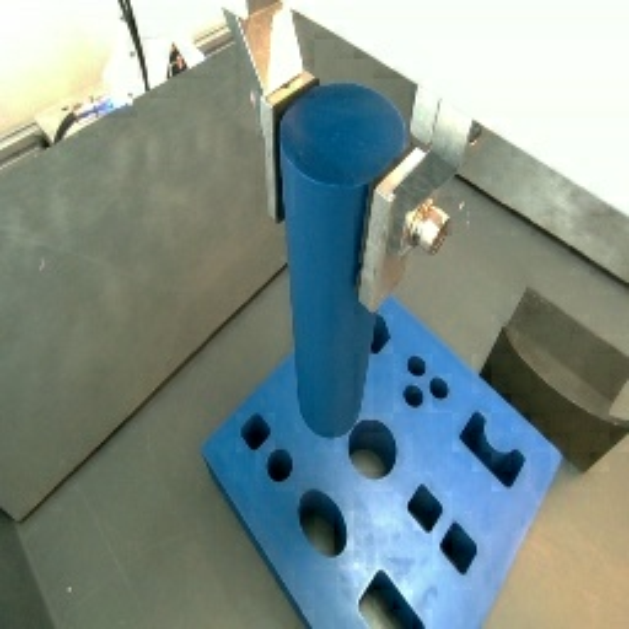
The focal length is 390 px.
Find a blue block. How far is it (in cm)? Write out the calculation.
Location: (433, 541)
Edges: (288, 590), (484, 386)
Size in the image = sqrt((484 - 288)^2 + (590 - 386)^2) = 283 px
Physical size: about 22.5 cm
Depth = focal length * physical size / size in the image = 390 * 22.5 / 283 = 31.0 cm
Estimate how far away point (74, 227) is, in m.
0.374
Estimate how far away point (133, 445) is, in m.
0.393
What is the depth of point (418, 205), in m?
0.113
